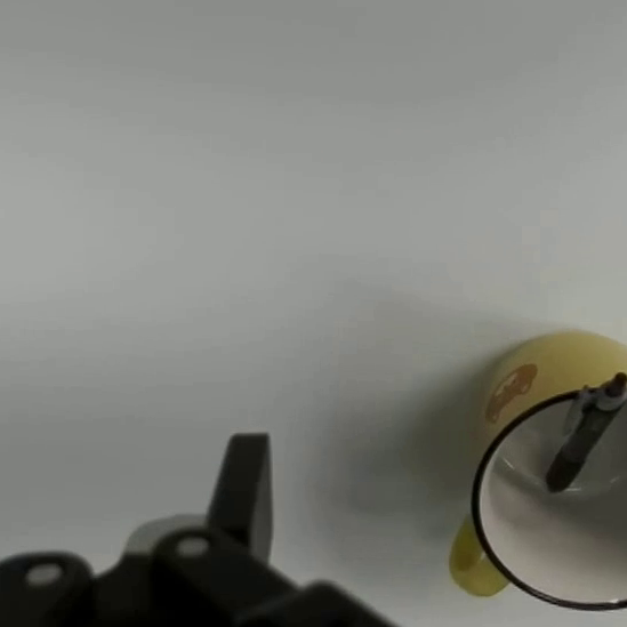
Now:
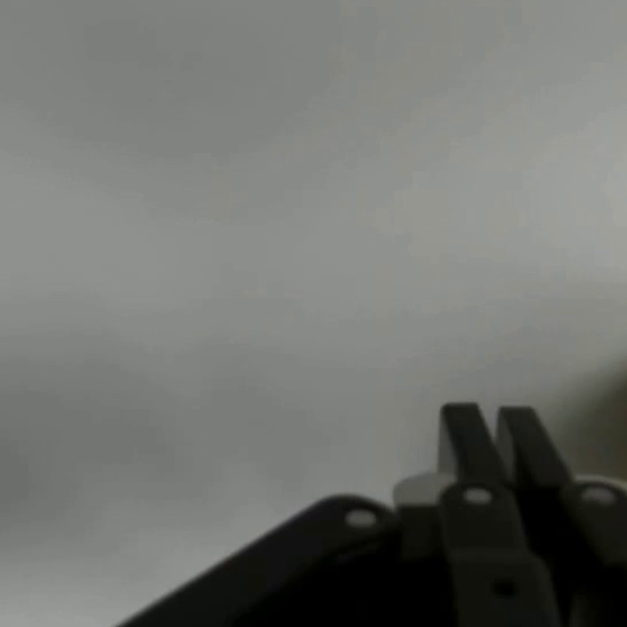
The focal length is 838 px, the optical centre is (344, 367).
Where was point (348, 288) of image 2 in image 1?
[233, 285]
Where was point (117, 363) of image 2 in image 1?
[85, 328]
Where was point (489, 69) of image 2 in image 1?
[311, 139]
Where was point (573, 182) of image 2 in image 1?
[381, 217]
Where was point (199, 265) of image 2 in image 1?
[134, 263]
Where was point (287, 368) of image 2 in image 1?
[196, 341]
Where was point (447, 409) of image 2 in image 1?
on the gripper
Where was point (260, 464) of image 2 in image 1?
[183, 414]
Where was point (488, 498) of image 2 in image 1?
on the gripper
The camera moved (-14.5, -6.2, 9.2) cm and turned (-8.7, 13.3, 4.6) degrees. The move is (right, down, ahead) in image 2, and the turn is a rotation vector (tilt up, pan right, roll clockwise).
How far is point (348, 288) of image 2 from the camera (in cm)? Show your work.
Same point in image 1: (233, 285)
Lens distortion: small
Corrected for the turn = (233, 285) rotated by (8.7, -13.3, -4.6) degrees = (6, 162)
Parallax in x = 6 - 348 = -342 px
Pixels from centre = 6 - 344 = -338 px
Depth = (focal length · move right - pixels from centre · move ahead) / parallax = (838 · (-14.5) - (-338) · 9.2) / (-342) = (-12151 - (-3109.6)) / (-342) = -9041.4 / (-342) = 26.4 cm
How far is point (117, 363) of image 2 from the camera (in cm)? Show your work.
Same point in image 1: (85, 328)
Lens distortion: small
Corrected for the turn = (85, 328) rotated by (8.7, -13.3, -4.6) degrees = (-165, 219)
Parallax in x = -165 - 117 = -282 px
Pixels from centre = -165 - 344 = -509 px
Depth = (focal length · move right - pixels from centre · move ahead) / parallax = (838 · (-14.5) - (-509) · 9.2) / (-282) = (-12151 - (-4682.8)) / (-282) = -7468.2 / (-282) = 26.5 cm
